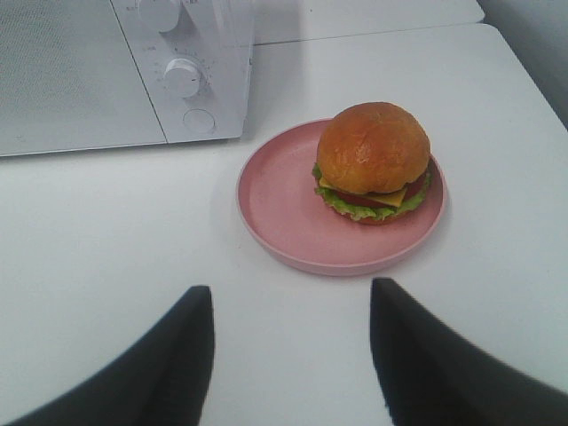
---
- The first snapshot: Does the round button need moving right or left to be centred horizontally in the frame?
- right
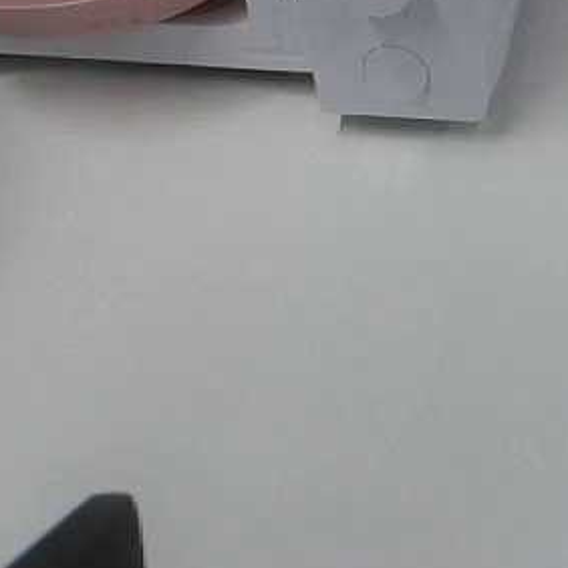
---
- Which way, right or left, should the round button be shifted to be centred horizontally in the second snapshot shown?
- left
